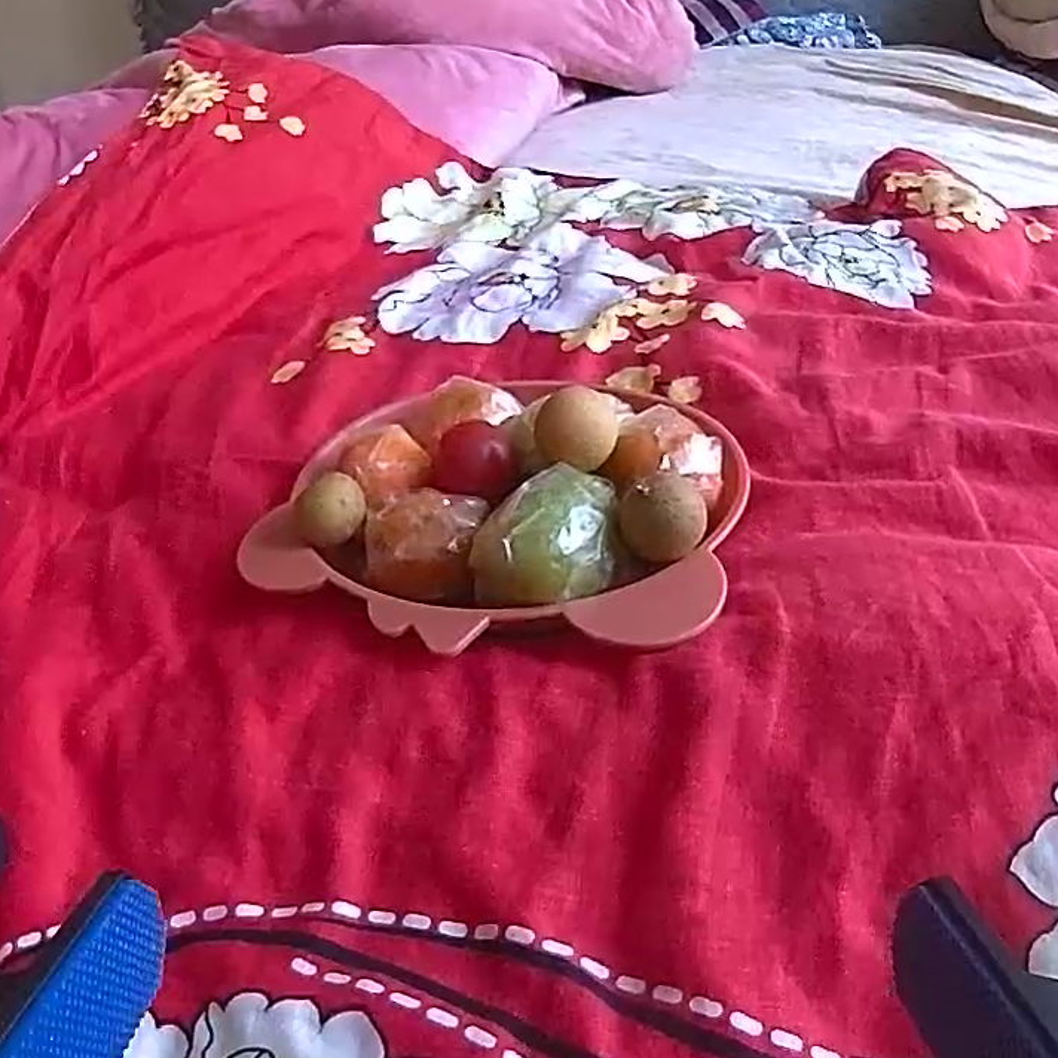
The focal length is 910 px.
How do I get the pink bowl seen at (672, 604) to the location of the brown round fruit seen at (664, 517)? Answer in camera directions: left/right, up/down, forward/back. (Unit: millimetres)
2 mm left, 24 mm up and 2 mm forward

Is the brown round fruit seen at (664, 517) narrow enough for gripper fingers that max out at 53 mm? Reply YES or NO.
YES

